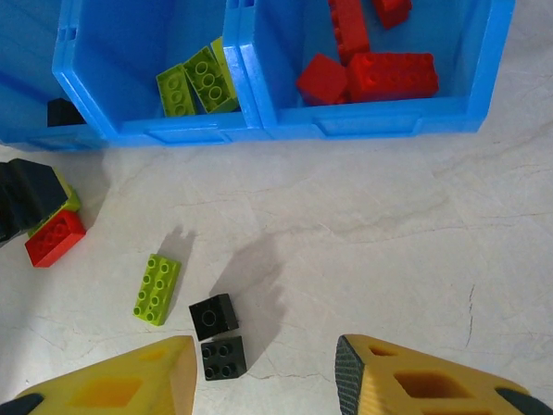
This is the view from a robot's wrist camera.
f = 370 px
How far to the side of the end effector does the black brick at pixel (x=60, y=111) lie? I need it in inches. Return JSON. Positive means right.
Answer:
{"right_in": -8.7}
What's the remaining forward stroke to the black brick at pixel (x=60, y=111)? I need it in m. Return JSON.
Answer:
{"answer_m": 0.336}
